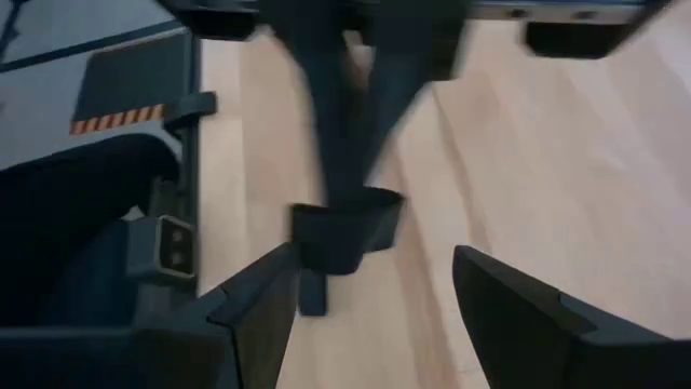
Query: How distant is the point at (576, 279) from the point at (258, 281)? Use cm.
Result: 24.6 cm
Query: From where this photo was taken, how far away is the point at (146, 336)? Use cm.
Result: 3.5 cm
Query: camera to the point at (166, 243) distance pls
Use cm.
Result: 25.5 cm
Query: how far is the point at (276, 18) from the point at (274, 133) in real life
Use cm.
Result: 22.3 cm
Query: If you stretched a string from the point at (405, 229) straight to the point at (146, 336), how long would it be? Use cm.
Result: 24.8 cm
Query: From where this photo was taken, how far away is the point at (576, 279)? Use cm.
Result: 24.2 cm
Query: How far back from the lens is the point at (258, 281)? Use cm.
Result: 7.5 cm
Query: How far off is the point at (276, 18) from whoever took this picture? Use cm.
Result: 11.3 cm
